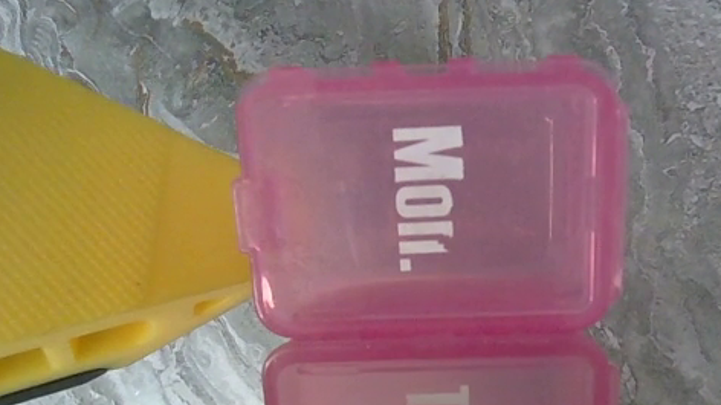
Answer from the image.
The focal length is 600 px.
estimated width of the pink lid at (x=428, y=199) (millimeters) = 27
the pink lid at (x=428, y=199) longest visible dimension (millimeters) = 40
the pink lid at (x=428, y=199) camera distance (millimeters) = 60
